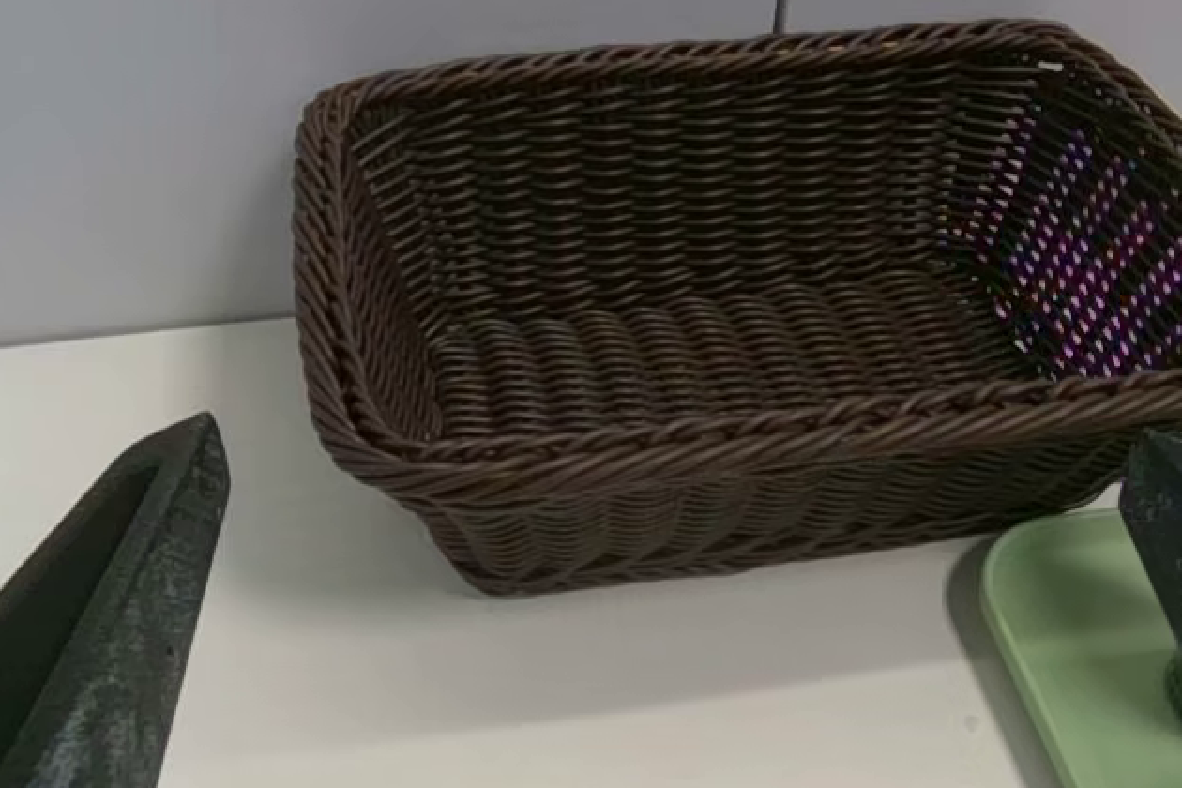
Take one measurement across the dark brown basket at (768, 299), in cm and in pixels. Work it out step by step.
Actual size ≈ 19.2 cm
Edges: (780, 35), (838, 552)
Size in the image = √((838 - 780)² + (552 - 35)²) = 520 px
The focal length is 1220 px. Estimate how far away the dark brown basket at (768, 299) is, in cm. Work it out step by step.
Distance from the camera = focal length · actual size / size in the image = 1220 · 19.2 / 520 = 45.0 cm
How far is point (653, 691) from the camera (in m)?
0.381
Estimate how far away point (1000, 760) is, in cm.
36.3
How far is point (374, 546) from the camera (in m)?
0.422
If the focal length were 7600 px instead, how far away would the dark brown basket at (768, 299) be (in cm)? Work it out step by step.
Distance from the camera = focal length · actual size / size in the image = 7600 · 19.2 / 520 = 280.6 cm
